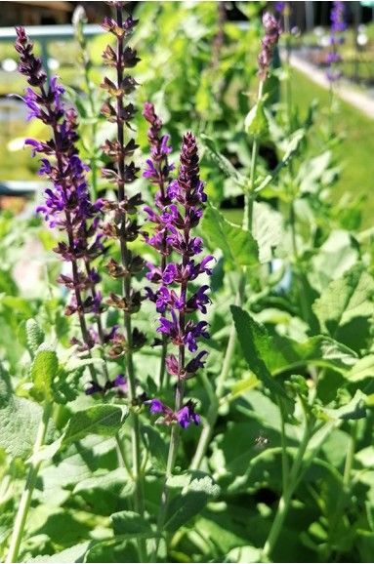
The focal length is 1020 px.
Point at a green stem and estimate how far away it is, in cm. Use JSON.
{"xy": [237, 301], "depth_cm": 62.2}
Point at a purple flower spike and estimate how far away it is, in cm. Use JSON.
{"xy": [181, 277], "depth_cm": 48.9}
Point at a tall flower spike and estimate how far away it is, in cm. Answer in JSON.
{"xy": [122, 178], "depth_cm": 52.5}
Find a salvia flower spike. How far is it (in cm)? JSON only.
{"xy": [65, 188], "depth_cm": 52.4}
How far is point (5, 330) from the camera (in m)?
0.742
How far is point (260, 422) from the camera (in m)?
0.666
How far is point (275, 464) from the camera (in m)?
0.659
